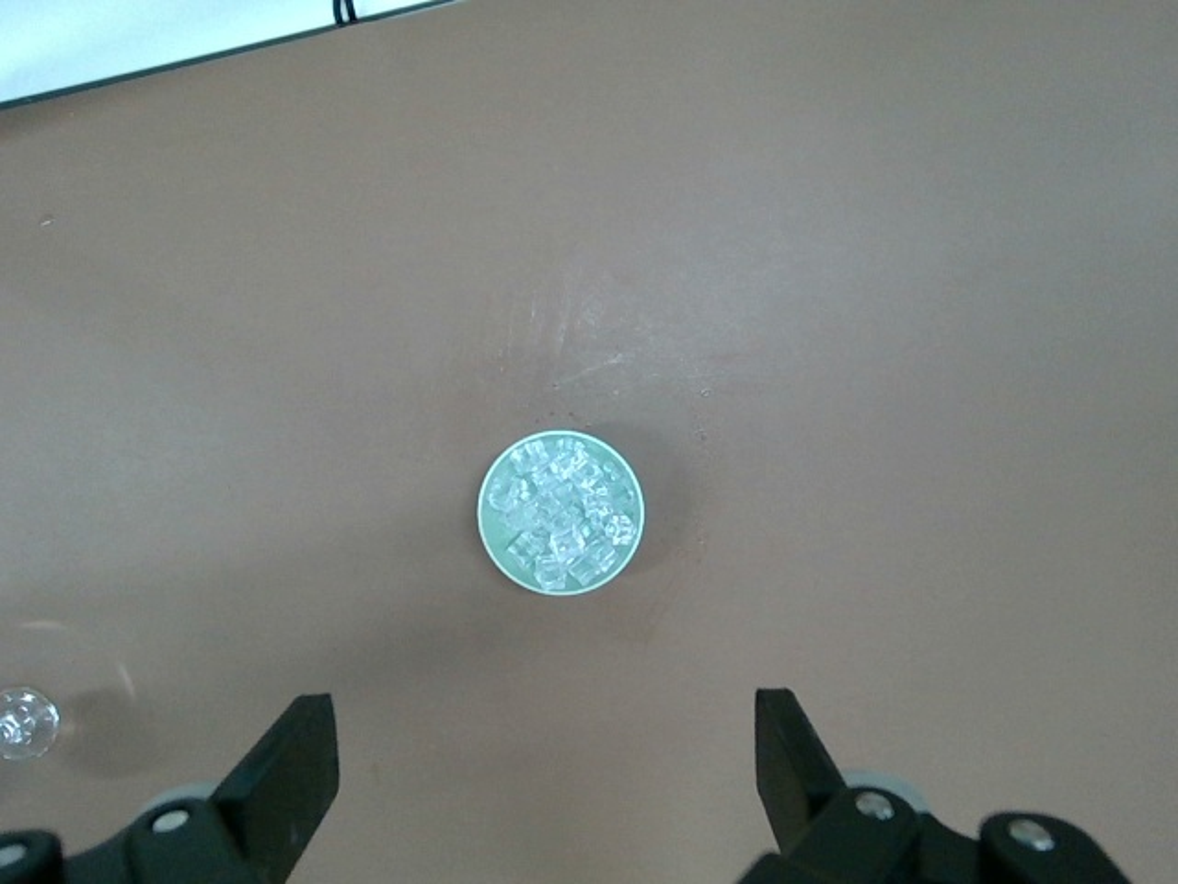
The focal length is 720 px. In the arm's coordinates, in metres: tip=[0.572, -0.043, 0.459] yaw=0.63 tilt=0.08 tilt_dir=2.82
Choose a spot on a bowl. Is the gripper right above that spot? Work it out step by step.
Bowl: at (492, 485)
Spot straight below the gripper: (598, 490)
Gap right in the image ≈ -0.085 m
Gap up in the image ≈ 0.006 m
Image right, in the arm's axes = (cos(yaw), sin(yaw)) = (cos(0.63), sin(0.63)) = (0.808, 0.589)
Image up, in the arm's axes = (-sin(yaw), cos(yaw)) = (-0.589, 0.808)
Move = gap right · image right + gap up · image up = -0.085 · (0.808, 0.589) + 0.006 · (-0.589, 0.808) = (-0.072, -0.045) m
New position = tip + move = (0.572, -0.043) + (-0.072, -0.045) = (0.500, -0.088) m
Length of the move = √((-0.072)² + (-0.045)²) = 0.085 m
Lined up (within 0.02 m)? 0.085 ≥ 0.02, so no
